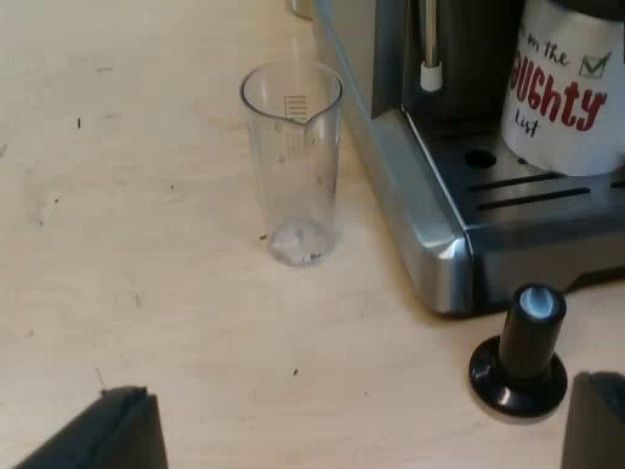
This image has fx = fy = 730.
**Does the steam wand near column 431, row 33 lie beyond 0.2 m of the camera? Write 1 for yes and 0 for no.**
1

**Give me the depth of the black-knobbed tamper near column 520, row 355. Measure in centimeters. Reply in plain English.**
From where the picture was taken, the black-knobbed tamper near column 520, row 355 is about 34.7 cm away.

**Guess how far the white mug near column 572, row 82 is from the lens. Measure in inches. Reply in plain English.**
The white mug near column 572, row 82 sits 14.6 in from the camera.

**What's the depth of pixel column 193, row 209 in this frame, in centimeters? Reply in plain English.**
From the lens, pixel column 193, row 209 is about 48.3 cm away.

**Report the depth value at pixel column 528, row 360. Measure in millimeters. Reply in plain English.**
Pixel column 528, row 360 is at a depth of 347 mm.

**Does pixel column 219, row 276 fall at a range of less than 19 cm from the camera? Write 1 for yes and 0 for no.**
0

